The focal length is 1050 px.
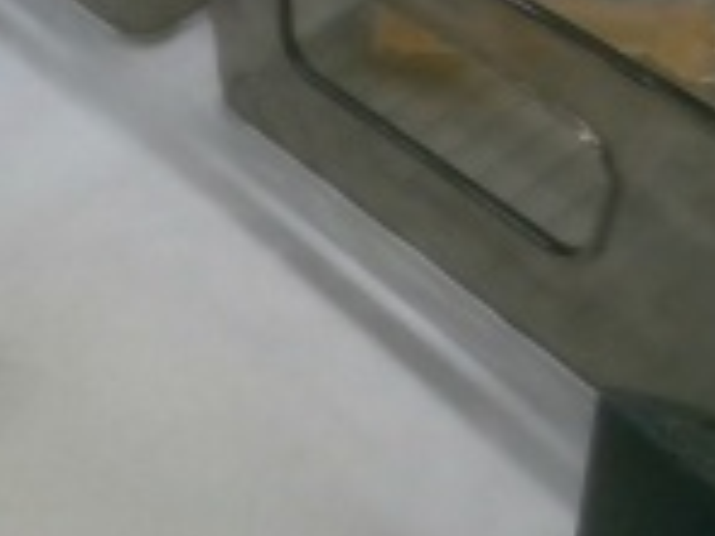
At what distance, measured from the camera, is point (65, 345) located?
0.229 meters

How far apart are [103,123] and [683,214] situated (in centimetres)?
15.5

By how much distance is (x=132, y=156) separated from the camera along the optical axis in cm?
26.6

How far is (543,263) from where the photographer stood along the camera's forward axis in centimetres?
21.0

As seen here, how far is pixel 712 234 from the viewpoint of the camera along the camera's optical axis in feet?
0.573

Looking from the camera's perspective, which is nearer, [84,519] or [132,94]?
[84,519]

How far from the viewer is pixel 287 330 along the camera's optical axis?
232mm

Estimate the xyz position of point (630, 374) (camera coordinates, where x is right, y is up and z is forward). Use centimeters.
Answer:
(5.0, -2.1, 21.0)

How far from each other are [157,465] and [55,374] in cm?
3.4

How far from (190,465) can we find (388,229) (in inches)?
2.88

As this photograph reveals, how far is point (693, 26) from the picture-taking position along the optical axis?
0.895ft

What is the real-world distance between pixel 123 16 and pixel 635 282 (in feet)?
0.538

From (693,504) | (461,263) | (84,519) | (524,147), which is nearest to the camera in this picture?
(693,504)

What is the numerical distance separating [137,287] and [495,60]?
0.318 feet

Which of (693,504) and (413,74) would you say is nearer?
(693,504)

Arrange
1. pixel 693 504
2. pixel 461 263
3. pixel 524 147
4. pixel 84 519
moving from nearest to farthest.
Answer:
pixel 693 504
pixel 84 519
pixel 461 263
pixel 524 147

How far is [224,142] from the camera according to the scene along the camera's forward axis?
26.9 cm

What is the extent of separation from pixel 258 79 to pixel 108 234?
51 mm

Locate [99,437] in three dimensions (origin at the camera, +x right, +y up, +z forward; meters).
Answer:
(-0.054, -0.035, 0.214)

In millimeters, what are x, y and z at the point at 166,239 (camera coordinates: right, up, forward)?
(-46, 7, 249)

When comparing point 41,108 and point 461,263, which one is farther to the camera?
point 41,108

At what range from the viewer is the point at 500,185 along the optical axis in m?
0.256

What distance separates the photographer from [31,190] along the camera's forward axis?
259mm
